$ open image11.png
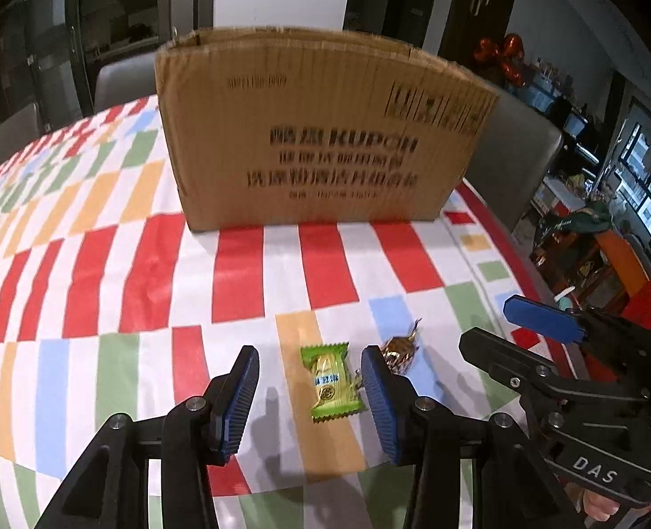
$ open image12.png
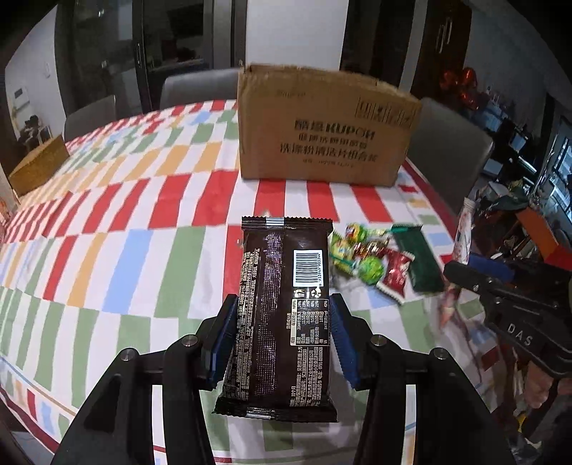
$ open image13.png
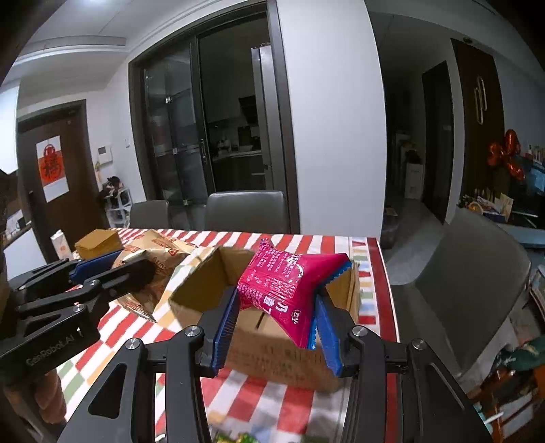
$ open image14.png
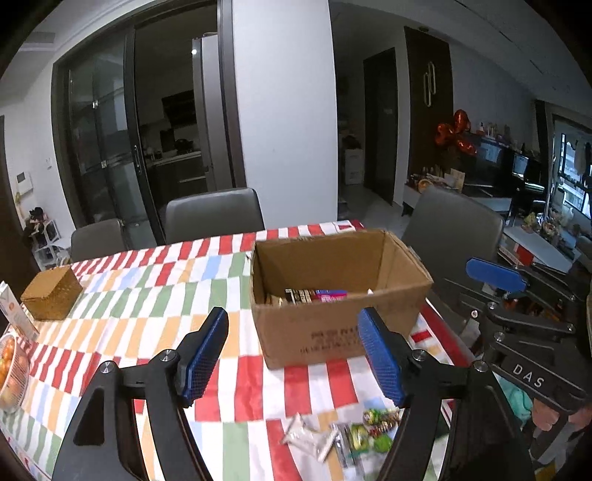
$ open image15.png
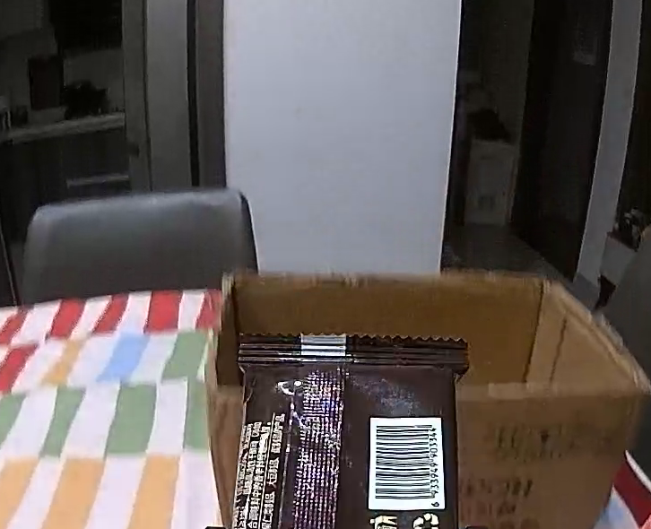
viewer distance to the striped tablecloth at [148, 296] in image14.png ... 47.1 cm
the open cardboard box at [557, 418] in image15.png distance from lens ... 24.6 cm
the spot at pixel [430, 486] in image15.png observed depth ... 10.9 cm
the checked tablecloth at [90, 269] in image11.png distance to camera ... 17.3 cm
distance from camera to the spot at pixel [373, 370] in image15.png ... 13.4 cm
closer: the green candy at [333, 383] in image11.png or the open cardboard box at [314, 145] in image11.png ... the green candy
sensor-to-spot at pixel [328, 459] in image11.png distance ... 12.7 cm
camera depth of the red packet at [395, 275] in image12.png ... 19.3 cm
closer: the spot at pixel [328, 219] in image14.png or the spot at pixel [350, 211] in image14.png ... the spot at pixel [328, 219] in image14.png
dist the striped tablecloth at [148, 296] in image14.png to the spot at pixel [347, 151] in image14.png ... 341.3 cm
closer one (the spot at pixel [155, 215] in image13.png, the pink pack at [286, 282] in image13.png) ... the pink pack at [286, 282] in image13.png
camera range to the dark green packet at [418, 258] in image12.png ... 22.0 cm
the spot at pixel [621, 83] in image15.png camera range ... 227.4 cm
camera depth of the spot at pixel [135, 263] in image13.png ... 11.3 cm
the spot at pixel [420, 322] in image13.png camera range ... 54.8 cm
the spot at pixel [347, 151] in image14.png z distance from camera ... 320.6 cm
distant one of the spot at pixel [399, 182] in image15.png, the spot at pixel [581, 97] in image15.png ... the spot at pixel [581, 97] in image15.png
